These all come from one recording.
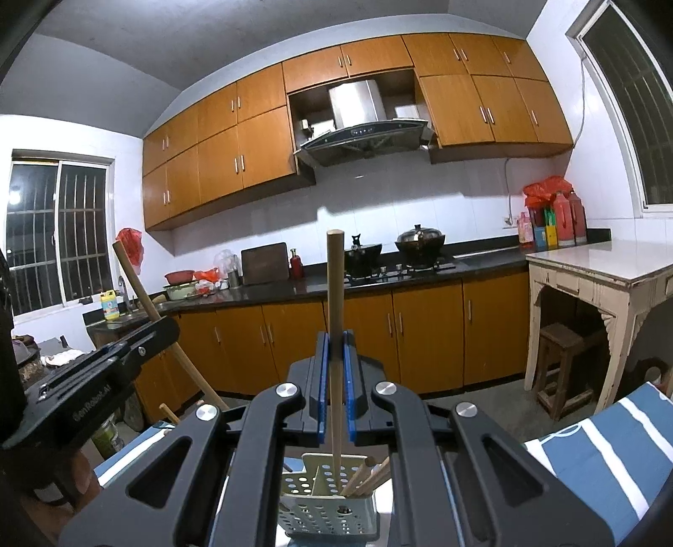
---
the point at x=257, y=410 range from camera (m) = 0.07
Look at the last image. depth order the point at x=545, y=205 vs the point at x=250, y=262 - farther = point at x=250, y=262
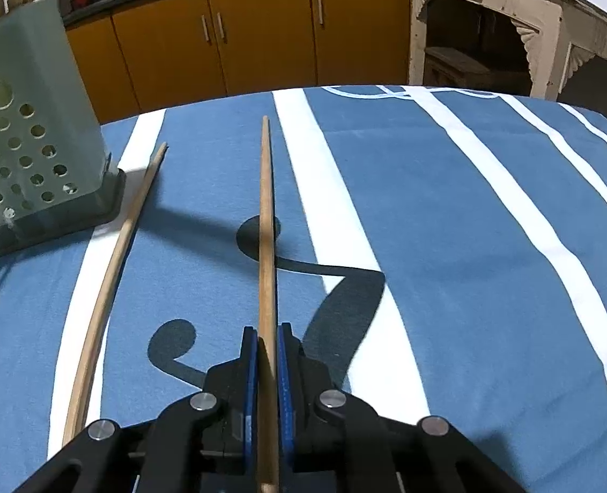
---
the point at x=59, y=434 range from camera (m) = 0.10
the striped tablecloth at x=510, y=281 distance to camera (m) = 0.15
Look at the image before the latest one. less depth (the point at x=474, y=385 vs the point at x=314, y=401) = point at x=314, y=401
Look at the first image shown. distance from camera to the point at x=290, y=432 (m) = 0.06
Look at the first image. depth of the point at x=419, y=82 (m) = 1.29
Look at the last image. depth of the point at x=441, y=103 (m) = 0.28
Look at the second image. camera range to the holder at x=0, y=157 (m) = 0.12
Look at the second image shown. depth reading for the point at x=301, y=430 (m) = 0.07
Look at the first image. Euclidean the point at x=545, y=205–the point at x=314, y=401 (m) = 2.04
